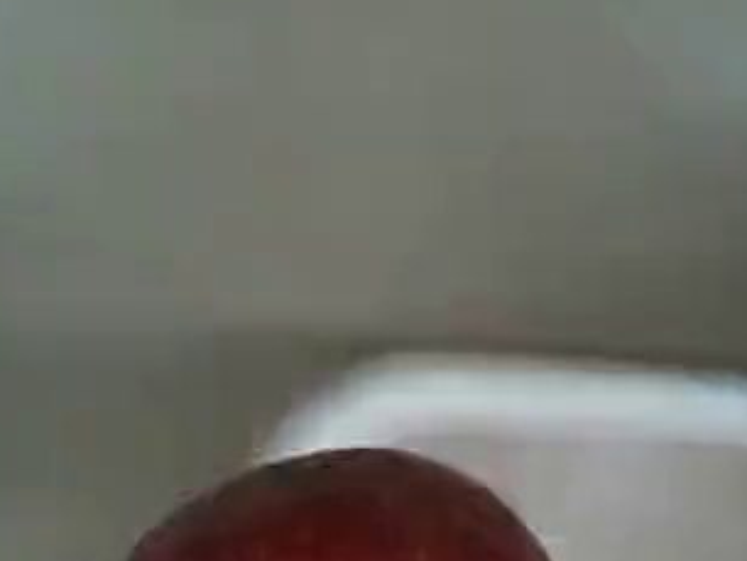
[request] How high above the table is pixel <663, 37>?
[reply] 0.0 cm.
